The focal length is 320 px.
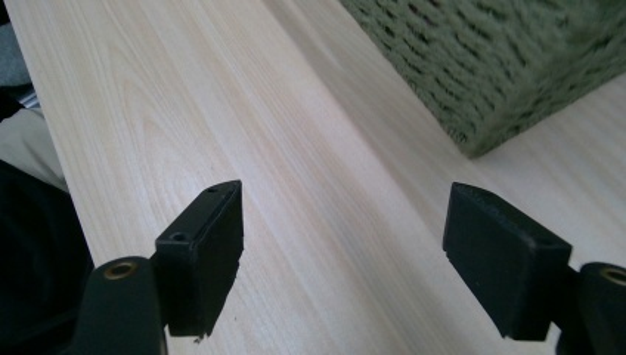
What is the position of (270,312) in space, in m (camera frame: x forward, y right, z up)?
(0.175, -0.023, -0.074)

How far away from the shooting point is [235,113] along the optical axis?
0.216m

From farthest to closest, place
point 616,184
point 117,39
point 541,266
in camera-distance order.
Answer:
point 117,39
point 616,184
point 541,266

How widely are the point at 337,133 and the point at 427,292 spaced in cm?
10.2

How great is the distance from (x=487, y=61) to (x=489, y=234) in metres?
0.079

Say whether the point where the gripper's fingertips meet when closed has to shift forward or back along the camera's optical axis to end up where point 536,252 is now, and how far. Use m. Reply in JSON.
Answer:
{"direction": "back", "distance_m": 0.047}

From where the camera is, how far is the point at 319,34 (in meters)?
0.221

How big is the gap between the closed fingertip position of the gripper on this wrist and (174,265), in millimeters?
60

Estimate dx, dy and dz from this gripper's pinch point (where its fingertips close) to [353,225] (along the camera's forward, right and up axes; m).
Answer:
(0.068, 0.014, -0.021)

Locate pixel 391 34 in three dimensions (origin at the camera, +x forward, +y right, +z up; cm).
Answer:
(18.2, 4.5, 8.1)

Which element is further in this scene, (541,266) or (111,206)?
(111,206)

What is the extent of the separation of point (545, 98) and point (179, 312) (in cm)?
15.5

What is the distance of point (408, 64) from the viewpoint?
0.182 metres

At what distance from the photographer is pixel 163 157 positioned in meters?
0.216

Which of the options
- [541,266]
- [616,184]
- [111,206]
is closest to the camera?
[541,266]

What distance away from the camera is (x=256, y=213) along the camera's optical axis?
19.3cm

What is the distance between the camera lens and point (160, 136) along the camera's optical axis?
22.1 centimetres

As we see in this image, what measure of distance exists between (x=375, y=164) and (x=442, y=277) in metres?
0.070

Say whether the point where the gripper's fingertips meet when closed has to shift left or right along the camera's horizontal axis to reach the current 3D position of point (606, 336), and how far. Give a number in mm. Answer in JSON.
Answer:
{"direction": "right", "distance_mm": 39}

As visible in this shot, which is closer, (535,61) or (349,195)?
(535,61)

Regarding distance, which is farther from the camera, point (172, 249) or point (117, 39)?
point (117, 39)

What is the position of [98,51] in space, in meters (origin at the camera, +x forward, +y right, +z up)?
(0.255, -0.172, 0.101)

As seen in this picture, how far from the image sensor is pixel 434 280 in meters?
0.166

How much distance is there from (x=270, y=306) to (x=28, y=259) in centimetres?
25.4

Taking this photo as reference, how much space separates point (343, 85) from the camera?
207mm

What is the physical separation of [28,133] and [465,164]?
420 millimetres

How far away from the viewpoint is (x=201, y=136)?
215 millimetres
